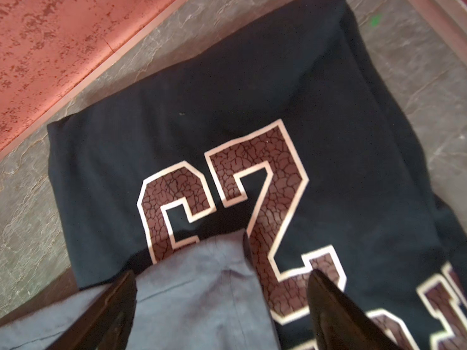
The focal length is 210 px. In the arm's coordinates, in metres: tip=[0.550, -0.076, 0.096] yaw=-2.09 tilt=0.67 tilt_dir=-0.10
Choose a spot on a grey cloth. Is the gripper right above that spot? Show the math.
Grey cloth: pixel (202, 310)
Where the gripper would land: (237, 265)
Offset right in the image ≈ -0.025 m
Offset up in the image ≈ -0.029 m
Image right, in the arm's axes = (cos(yaw), sin(yaw)) = (cos(-2.09), sin(-2.09)) = (-0.496, -0.868)
Image up, in the arm's axes = (-sin(yaw), cos(yaw)) = (0.868, -0.496)
Move = offset right · image right + offset up · image up = -0.025 · (-0.496, -0.868) + (-0.029) · (0.868, -0.496) = (-0.013, 0.036) m
New position = tip + move = (0.550, -0.076) + (-0.013, 0.036) = (0.537, -0.040) m
Length of the move = √((-0.013)² + 0.036²) = 0.038 m
Lined up (within 0.02 m)? 0.038 ≥ 0.02, so no
